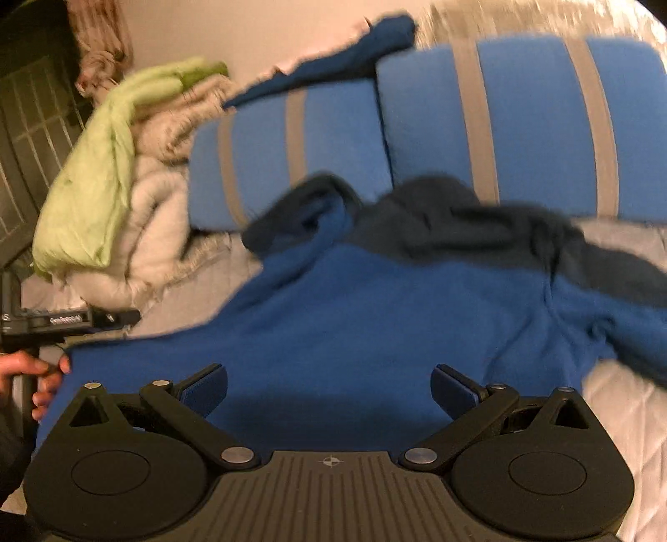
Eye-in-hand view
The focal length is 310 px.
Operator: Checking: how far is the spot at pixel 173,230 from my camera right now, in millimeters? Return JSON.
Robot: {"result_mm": 745}
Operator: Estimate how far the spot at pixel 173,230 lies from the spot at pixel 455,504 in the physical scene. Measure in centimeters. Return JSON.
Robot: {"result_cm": 85.5}
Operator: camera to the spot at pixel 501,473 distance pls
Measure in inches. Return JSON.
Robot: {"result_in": 1.8}
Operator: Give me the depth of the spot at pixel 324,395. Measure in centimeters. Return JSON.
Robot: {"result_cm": 29.0}
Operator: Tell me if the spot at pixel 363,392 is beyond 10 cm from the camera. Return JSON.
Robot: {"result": true}
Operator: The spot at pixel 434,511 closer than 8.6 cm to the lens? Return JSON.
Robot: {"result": true}
